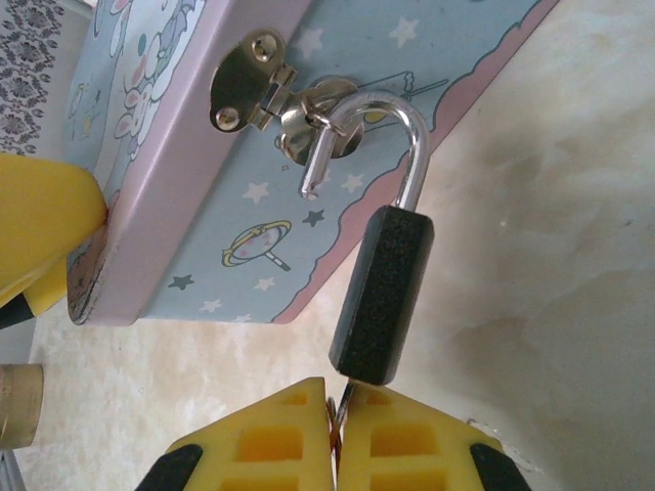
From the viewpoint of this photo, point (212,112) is 7.8 cm away.
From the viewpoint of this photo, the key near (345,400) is 8.0 cm away.
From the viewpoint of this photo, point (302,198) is 11.2 cm away.
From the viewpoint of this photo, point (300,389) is 8.4 cm away.
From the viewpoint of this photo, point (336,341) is 6.9 cm away.
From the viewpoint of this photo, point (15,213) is 8.2 cm away.
